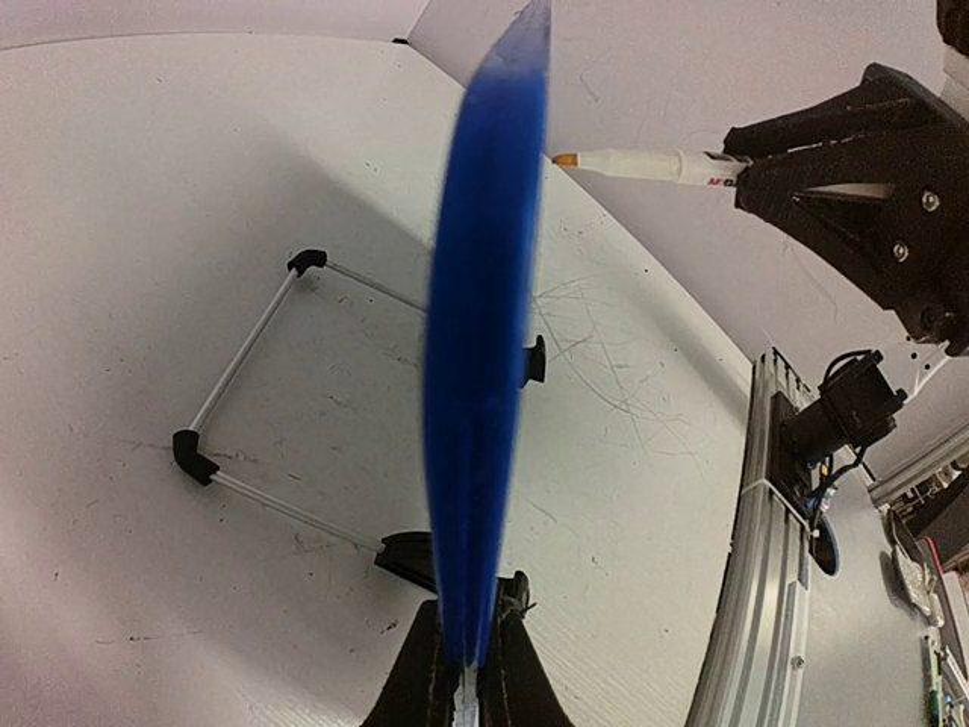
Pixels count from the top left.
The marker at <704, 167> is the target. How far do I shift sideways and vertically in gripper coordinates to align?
right by 6.3 cm, then up by 7.9 cm

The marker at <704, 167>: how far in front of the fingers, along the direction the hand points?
7.4 cm

